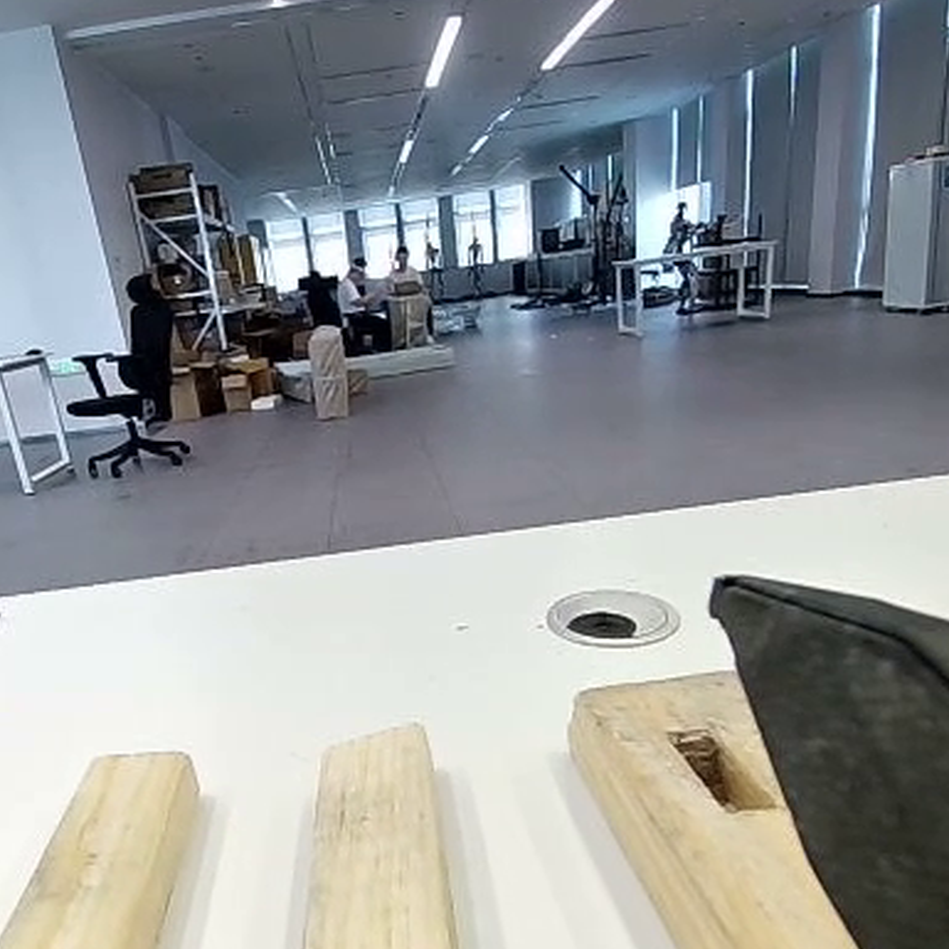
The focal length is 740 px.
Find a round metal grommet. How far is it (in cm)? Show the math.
Position in the image: (592, 617)
Endpoints: (548, 618), (679, 618)
Apparent span = 679 − 548 = 131 px
Real span ≈ 6.5 cm
Distance from the camera = focal length × real span ÷ apparent span = 740 × 6.5 ÷ 131 = 36.7 cm
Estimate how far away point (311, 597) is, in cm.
45.8
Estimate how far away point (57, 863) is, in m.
0.227
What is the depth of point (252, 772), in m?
0.292
